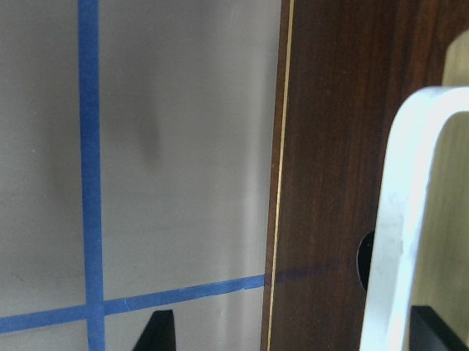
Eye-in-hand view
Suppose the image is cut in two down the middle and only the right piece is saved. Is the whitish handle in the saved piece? yes
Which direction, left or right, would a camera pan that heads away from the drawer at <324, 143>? left
